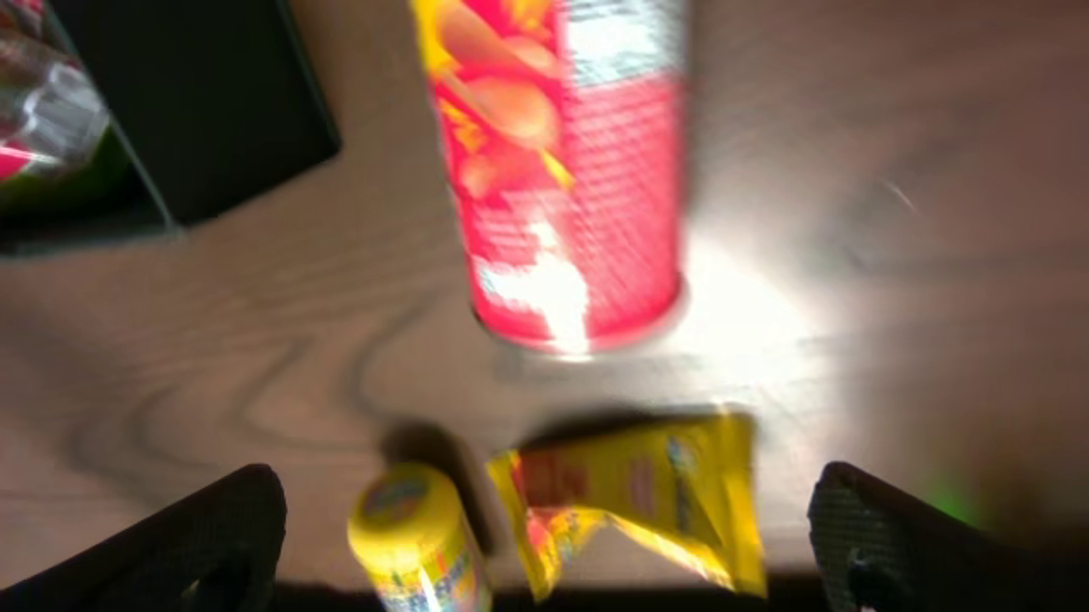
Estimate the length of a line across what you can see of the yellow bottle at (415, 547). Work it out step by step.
Actual size ≈ 5.4 cm
Opposite edges: (363, 567), (469, 527)
Size in pixels = sqrt((469 - 363)^2 + (567 - 527)^2) = 113 px
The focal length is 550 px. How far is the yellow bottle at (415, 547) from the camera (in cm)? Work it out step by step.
Depth = focal length * actual size / size in pixels = 550 * 5.4 / 113 = 26.3 cm
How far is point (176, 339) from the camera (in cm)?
30.8
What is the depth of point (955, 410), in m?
0.199
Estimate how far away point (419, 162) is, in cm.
20.8
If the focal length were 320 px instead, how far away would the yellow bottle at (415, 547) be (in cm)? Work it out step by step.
Depth = focal length * actual size / size in pixels = 320 * 5.4 / 113 = 15.3 cm
